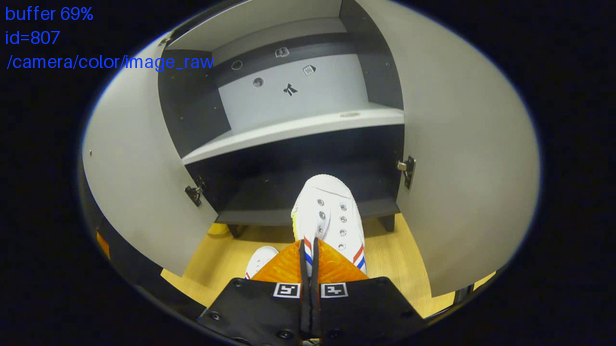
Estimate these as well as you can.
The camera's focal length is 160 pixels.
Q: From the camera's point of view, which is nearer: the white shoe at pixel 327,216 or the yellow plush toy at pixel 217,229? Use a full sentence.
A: Of the white shoe at pixel 327,216 and the yellow plush toy at pixel 217,229, nearest the camera position is the white shoe.
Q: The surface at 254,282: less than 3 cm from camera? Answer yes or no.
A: No
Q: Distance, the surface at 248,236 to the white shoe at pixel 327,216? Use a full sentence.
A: The estimated distance from the white shoe at pixel 327,216 to the surface at 248,236 is 34.3 cm.
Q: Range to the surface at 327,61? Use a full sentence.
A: The range from the camera to the surface at 327,61 is 33.2 cm.
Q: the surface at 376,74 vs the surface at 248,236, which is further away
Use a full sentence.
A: Of the two, the surface at 376,74 and the surface at 248,236, the farther is the surface at 248,236.
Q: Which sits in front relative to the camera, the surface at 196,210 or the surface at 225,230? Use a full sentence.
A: Of the surface at 196,210 and the surface at 225,230, the one in front from the camera's view is the surface at 196,210.
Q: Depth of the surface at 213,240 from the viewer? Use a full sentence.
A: The depth of the surface at 213,240 is 38.1 cm.
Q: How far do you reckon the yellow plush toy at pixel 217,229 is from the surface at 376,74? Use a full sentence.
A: A string stretched from the yellow plush toy at pixel 217,229 to the surface at 376,74 would measure 64.1 cm.
